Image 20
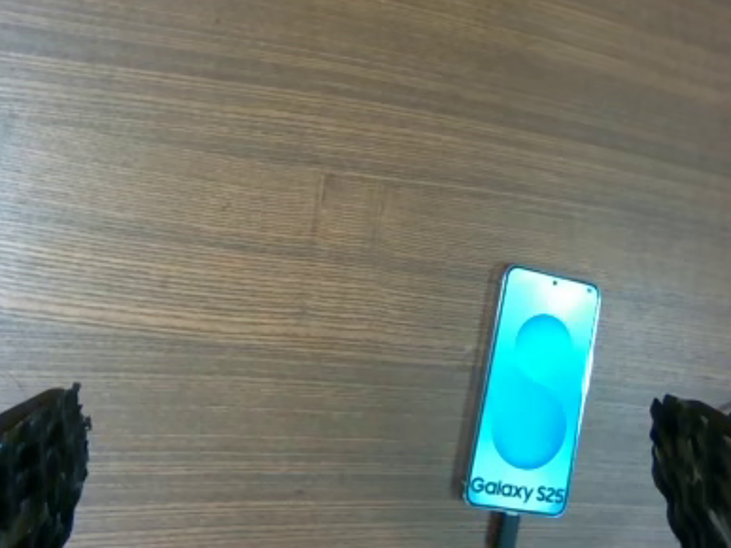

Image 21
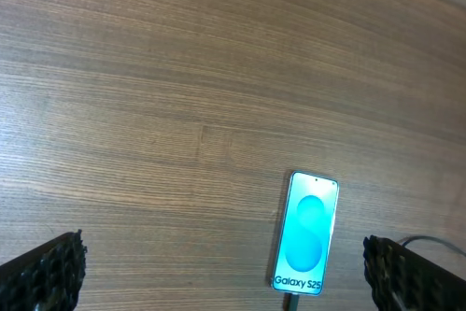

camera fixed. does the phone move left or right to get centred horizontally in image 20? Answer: left
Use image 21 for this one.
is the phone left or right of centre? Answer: right
